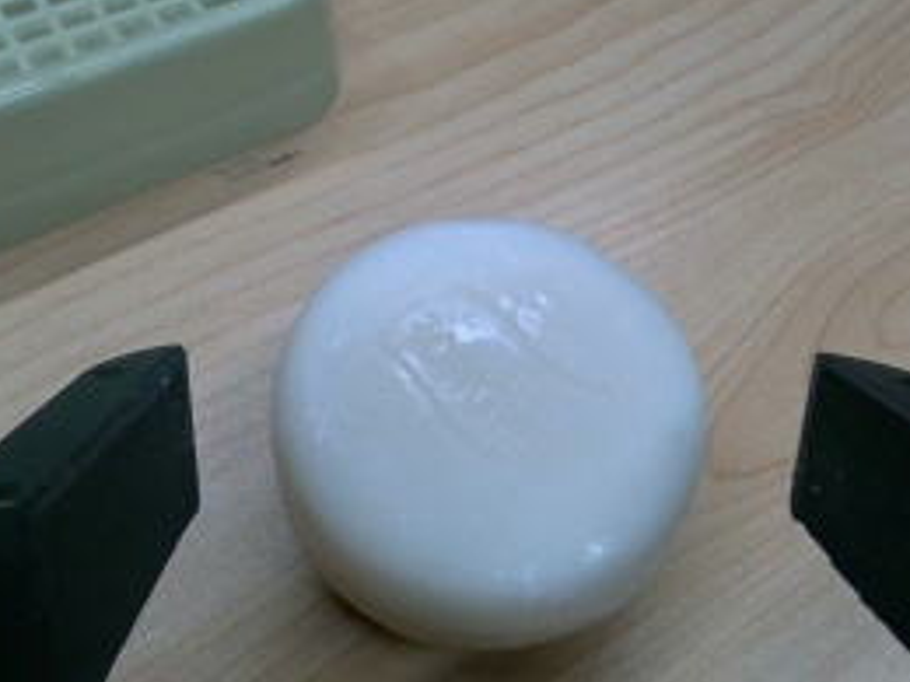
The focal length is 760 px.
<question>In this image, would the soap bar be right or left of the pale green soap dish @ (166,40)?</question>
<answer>Right</answer>
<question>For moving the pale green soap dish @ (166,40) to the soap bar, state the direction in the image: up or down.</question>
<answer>Down</answer>
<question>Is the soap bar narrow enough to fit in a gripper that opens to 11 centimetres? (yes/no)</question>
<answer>Yes</answer>
